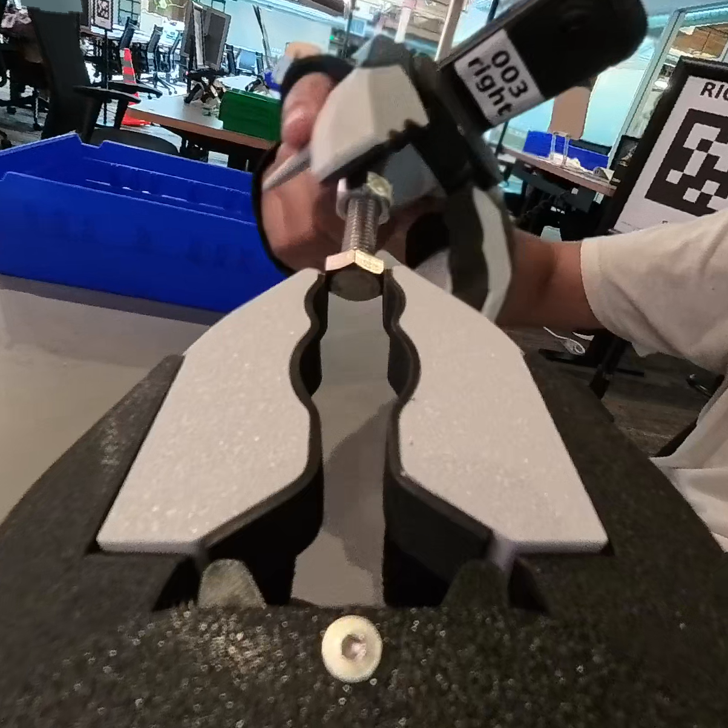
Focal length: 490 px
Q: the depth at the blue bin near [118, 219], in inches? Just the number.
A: 16.4
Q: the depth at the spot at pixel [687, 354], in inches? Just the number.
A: 17.3
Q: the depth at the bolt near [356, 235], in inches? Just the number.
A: 5.3
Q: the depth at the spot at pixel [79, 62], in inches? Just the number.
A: 76.3
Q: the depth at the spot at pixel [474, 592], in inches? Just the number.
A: 2.4
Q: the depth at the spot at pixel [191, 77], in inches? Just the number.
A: 78.6
